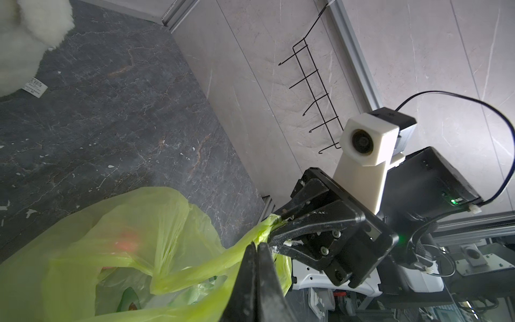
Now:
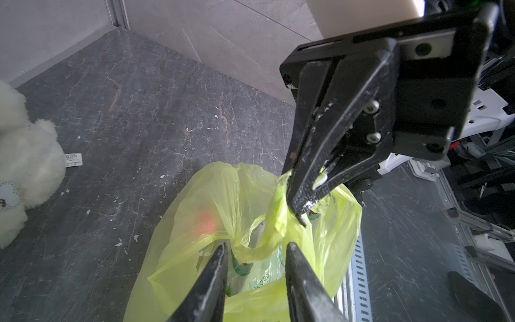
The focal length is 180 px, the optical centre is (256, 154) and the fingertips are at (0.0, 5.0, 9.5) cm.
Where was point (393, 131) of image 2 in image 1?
[334, 257]
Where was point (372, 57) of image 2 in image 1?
[353, 212]
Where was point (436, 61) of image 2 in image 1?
[369, 238]
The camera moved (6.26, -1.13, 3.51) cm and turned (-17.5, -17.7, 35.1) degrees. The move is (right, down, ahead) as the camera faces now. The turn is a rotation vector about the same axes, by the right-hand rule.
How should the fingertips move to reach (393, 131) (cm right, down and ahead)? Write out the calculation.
Same point in image 1: (334, 257)
Lens distortion: small, but non-square pixels can throw off triangulation
Estimated depth ≈ 10.6 cm
Right of the camera ≈ 8.1 cm
Down from the camera ≈ -1.2 cm
Offset = (right, down, depth) − fingertips = (8.1, -1.2, 10.6) − (0.0, 5.0, 9.5) = (8.1, -6.2, 1.1) cm
If I closed now, would that point be between the fingertips? no
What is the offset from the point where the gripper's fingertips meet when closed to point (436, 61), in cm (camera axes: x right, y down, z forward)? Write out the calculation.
Same point in image 1: (369, 238)
Lens distortion: small, but non-square pixels can throw off triangulation
Estimated depth ≈ 8.4 cm
Right of the camera ≈ 8.3 cm
Down from the camera ≈ -4.0 cm
Offset = (right, down, depth) − fingertips = (8.3, -4.0, 8.4) − (0.0, 5.0, 9.5) = (8.3, -9.0, -1.1) cm
If I closed now, would that point be between the fingertips? no
